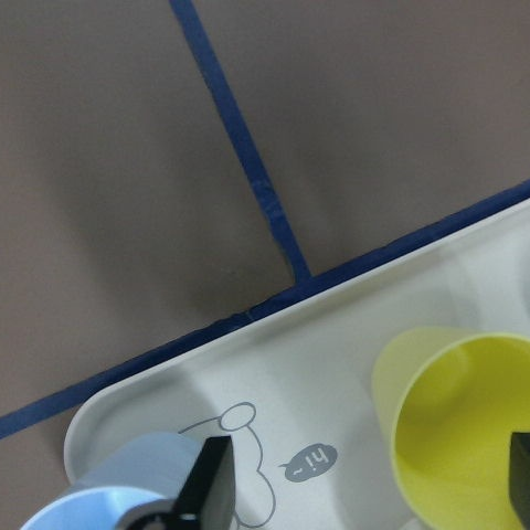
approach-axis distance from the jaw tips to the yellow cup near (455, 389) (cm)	10.8
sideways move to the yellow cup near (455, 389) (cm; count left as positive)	-5.4
